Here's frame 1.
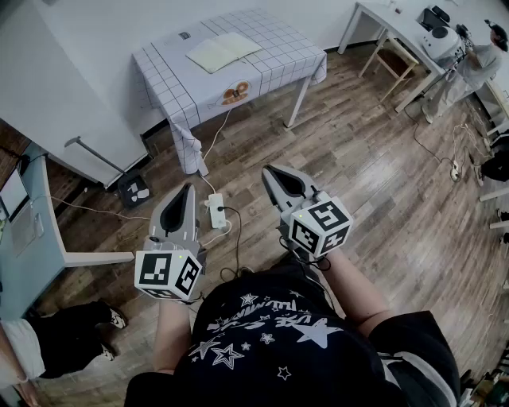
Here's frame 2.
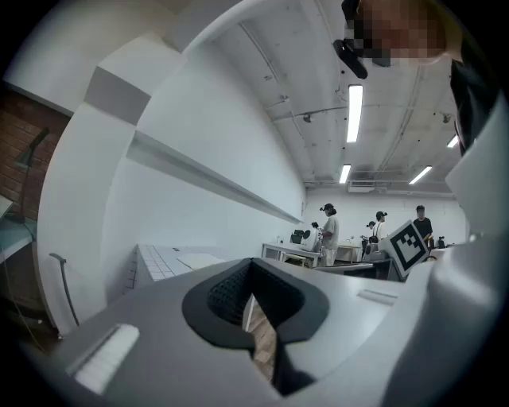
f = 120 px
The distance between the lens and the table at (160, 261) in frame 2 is 52.5 cm.
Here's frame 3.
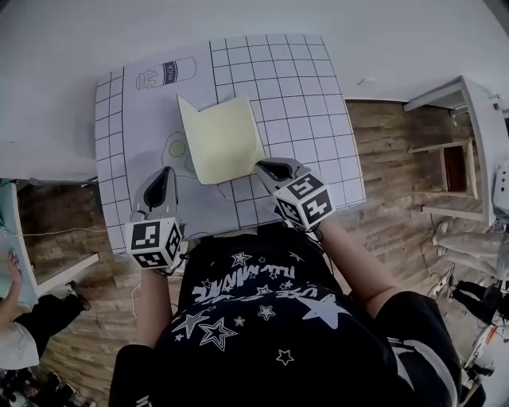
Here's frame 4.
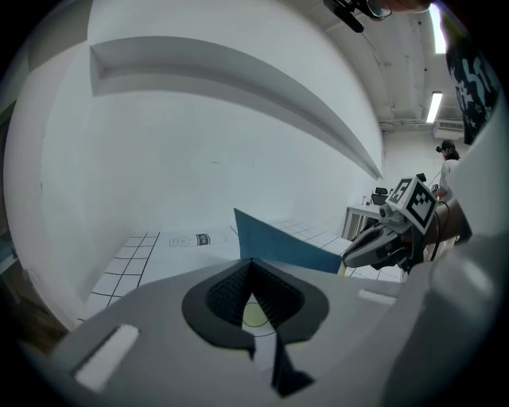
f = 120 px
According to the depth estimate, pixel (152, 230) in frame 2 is 73.7 cm from the camera.
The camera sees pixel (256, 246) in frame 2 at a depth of 198.8 cm.
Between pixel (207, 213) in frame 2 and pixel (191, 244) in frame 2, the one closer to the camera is pixel (191, 244) in frame 2.
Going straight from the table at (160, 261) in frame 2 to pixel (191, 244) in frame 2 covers 49.9 cm.
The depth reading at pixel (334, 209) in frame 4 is 109.1 cm.
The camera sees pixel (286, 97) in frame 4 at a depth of 56.4 cm.
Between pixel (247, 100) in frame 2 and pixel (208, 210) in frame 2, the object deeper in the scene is pixel (247, 100) in frame 2.
